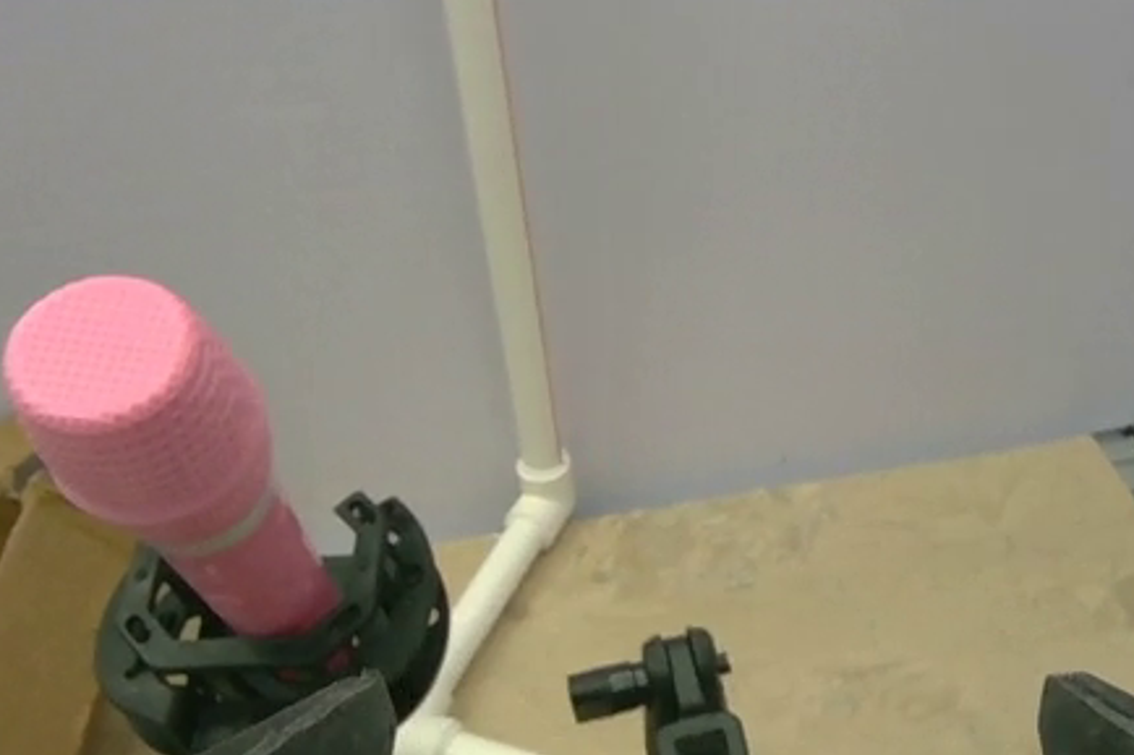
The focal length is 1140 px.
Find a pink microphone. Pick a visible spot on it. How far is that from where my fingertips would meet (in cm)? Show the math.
Where the fingertips would meet: pixel (715, 693), depth ≈ 14.6 cm
Pink microphone: pixel (139, 401), depth ≈ 21.9 cm
Forward = object depth - fingertip depth = 21.9 - 14.6 = 7.3 cm
Right of the fingertips ≈ -11.3 cm
Down from the fingertips ≈ -3.8 cm
Straight-line distance = sqrt(forward^2 + right^2 + down^2) = sqrt(7.3^2 + (-11.3)^2 + (-3.8)^2) = 14.0 cm
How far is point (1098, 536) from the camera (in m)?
0.70
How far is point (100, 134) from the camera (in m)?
0.56
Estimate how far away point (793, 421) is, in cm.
73.8
